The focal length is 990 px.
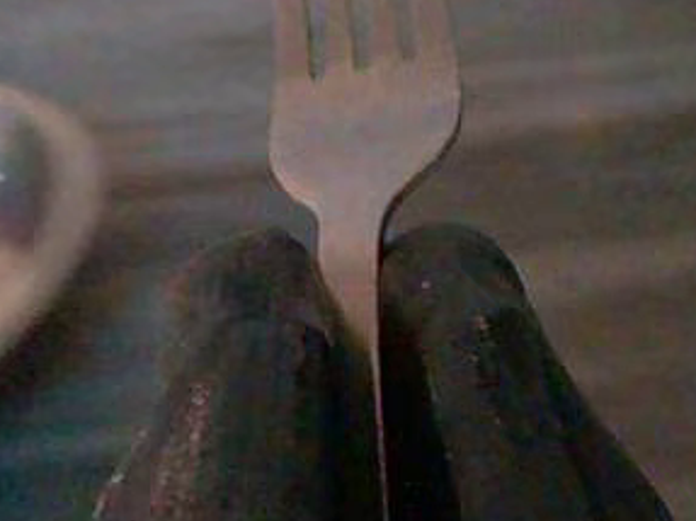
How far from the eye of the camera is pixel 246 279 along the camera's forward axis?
0.264 ft

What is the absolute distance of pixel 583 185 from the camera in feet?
0.71

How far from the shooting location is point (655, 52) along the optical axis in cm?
25.7

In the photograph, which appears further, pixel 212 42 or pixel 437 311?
pixel 212 42

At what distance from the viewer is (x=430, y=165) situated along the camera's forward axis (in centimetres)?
10.7

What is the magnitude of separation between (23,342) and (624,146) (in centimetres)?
13.8

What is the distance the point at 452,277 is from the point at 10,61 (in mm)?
262

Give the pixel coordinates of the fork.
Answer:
(360, 59)

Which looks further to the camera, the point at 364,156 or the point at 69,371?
the point at 69,371

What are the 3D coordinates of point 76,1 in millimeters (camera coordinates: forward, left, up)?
(339, 97, 92)

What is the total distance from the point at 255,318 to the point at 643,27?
0.732ft

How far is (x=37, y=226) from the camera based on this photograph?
0.669ft

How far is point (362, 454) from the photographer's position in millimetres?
81

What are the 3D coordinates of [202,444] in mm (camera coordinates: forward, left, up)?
(64, 9, -12)

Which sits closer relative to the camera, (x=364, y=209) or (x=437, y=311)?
(x=437, y=311)

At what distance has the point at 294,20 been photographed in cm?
12.4

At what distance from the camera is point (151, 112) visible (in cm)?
26.4
